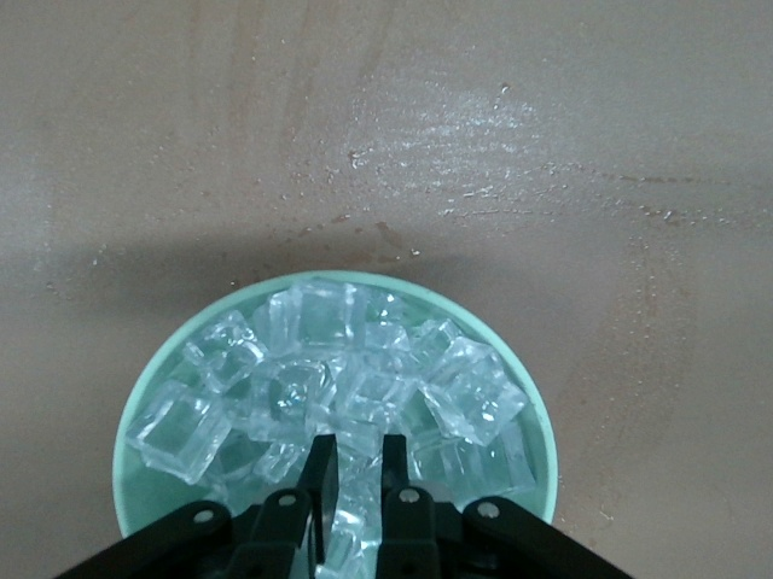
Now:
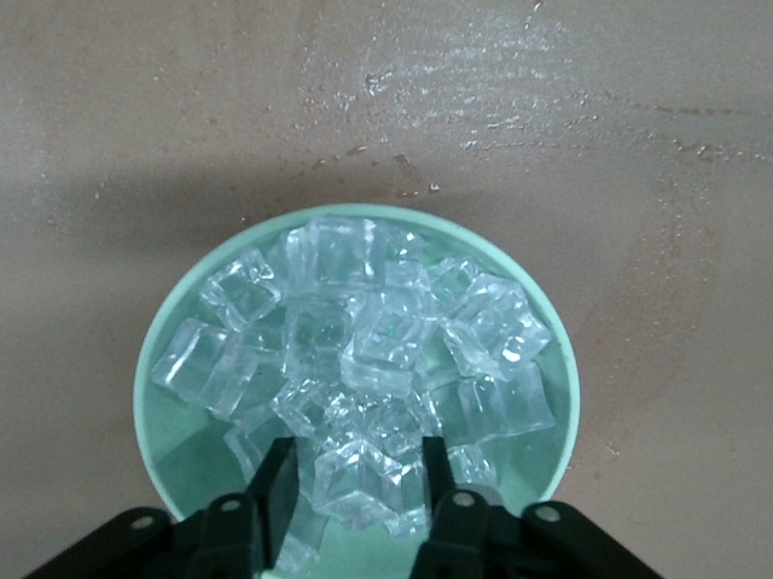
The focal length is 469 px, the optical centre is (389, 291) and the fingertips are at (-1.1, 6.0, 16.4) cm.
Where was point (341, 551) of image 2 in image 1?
out of view
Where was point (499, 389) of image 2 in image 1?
[478, 451]
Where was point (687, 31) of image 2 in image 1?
[644, 110]
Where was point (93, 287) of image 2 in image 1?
[86, 349]
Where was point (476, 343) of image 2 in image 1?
[452, 407]
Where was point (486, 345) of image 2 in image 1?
[462, 409]
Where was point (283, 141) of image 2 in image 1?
[271, 211]
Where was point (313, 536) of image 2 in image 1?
out of view
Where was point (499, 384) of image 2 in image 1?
[477, 446]
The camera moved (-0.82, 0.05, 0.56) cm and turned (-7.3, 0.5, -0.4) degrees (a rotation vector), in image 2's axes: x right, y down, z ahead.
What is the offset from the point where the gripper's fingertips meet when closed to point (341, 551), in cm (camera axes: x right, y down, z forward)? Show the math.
In image 1: out of view, so can't triangulate
Depth ≈ 16.6 cm
Right of the camera = (x - centre x) · depth / focal length = (341 - 389) · 16.6 / 469 = -1.7 cm
Down from the camera = (y - centre y) · depth / focal length = (551 - 291) · 16.6 / 469 = 9.2 cm
Offset = (right, down, depth) - fingertips = (-1.7, 9.2, 16.6) - (-1.1, 6.0, 16.4) = (-0.6, 3.2, 0.2) cm
Between the fingers? no
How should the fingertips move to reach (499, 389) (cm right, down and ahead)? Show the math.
In image 1: (478, 451)
Lens distortion: small
With the camera's turn undone = (478, 451) rotated by (7.3, -0.5, 0.4) degrees = (470, 387)
Shift in x = 470 - 499 = -29 px
Pixels from centre = 470 - 389 = 81 px
Depth = (focal length · move right - pixels from centre · move ahead) / shift = (469 · (-0.82) - 81 · 0.56) / (-29) = (-384.58 - 45.36) / (-29) = -429.94 / (-29) = 14.8 cm
Right of the camera = (x - centre x) · depth / focal length = (499 - 389) · 14.8 / 469 = 3.5 cm
Down from the camera = (y - centre y) · depth / focal length = (389 - 291) · 14.8 / 469 = 3.1 cm
Offset = (right, down, depth) - fingertips = (3.5, 3.1, 14.8) - (-1.1, 6.0, 16.4) = (4.6, -2.9, -1.6) cm
Between the fingers? no
